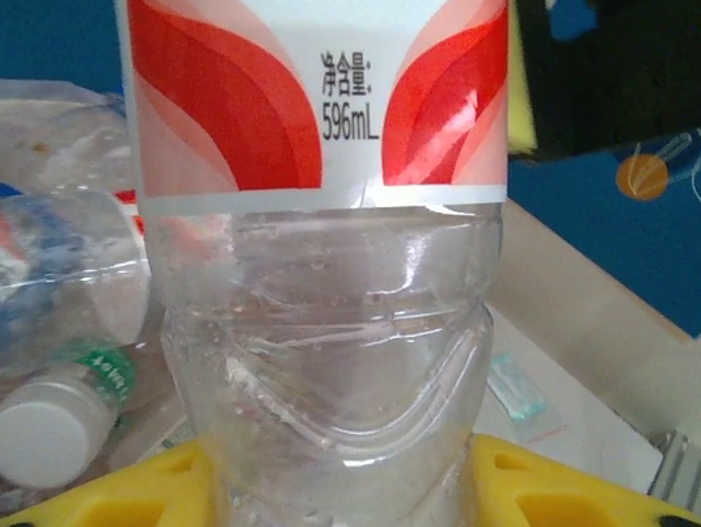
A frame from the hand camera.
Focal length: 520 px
Operator: The point at (89, 379) is how far from the point at (273, 135)? In meters, please.
Robot: 0.187 m.
Operator: How far off is the point at (273, 110) from the point at (502, 345)? In meters, please.
Robot: 0.728 m.
Operator: Measure the point at (51, 102) to the point at (112, 306), straight line. In meters, please.
Robot: 0.156 m.
